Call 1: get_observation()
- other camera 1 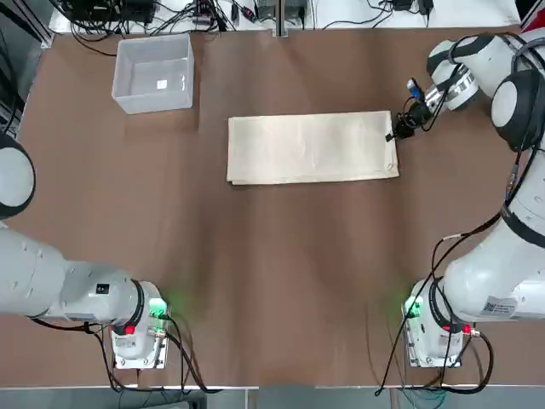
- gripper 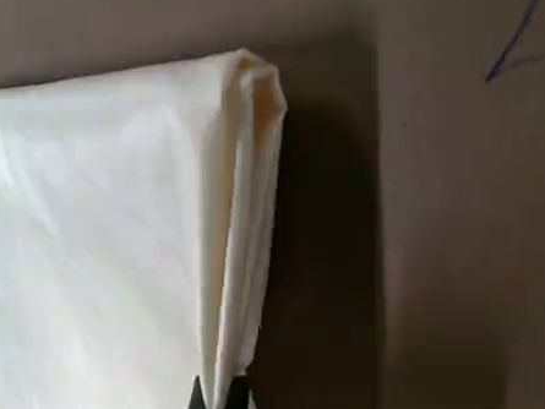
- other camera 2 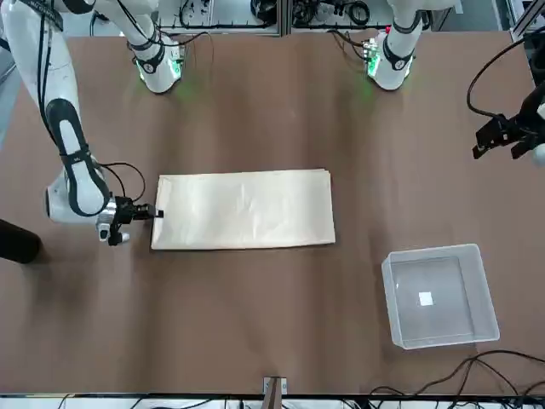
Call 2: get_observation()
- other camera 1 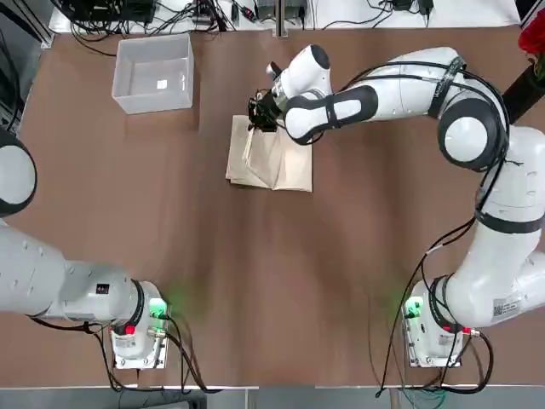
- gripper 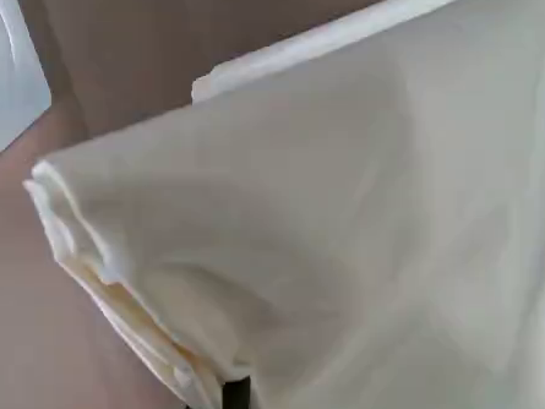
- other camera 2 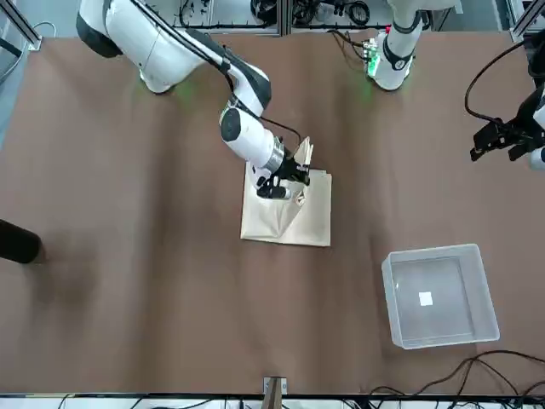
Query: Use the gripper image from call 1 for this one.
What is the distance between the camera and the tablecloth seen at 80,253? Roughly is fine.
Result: 20 cm
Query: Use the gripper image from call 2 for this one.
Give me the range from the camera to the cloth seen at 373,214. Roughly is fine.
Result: 19 cm
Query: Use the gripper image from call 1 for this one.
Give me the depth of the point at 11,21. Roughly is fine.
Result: 21 cm
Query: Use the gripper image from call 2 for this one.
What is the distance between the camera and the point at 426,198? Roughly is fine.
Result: 20 cm
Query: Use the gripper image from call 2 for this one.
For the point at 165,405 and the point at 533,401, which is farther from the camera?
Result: the point at 165,405
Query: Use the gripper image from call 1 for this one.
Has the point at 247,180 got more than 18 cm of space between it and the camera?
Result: no
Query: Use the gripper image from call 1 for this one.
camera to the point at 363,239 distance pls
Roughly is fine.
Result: 12 cm
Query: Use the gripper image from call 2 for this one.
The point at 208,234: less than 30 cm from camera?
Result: yes
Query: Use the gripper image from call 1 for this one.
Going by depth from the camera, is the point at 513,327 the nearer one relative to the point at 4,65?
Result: yes
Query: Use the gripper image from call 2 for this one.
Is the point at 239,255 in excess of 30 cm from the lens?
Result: no
